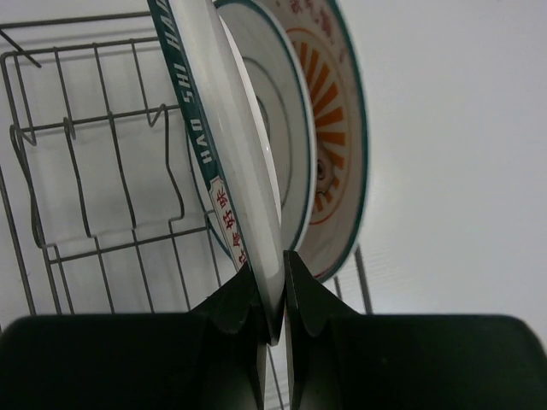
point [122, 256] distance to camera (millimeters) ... 304
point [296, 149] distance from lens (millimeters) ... 174
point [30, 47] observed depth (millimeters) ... 290
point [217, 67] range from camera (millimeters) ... 93
